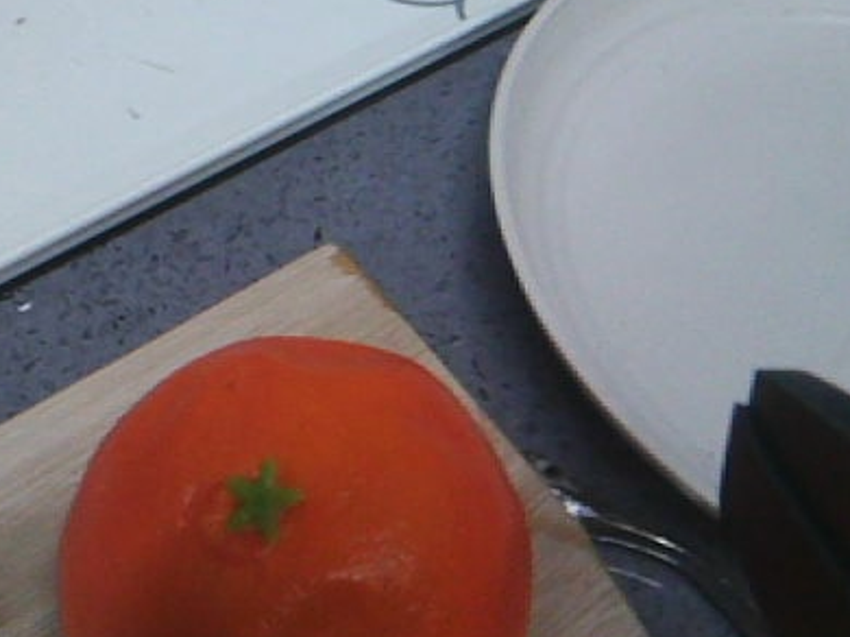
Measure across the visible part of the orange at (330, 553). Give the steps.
Real size ≈ 6.9 cm
Edge pixels: (62, 553), (528, 553)
Size in pixels = 528 - 62 = 466 px
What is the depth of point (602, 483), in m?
0.217
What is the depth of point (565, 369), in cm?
23.4
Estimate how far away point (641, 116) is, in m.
0.273
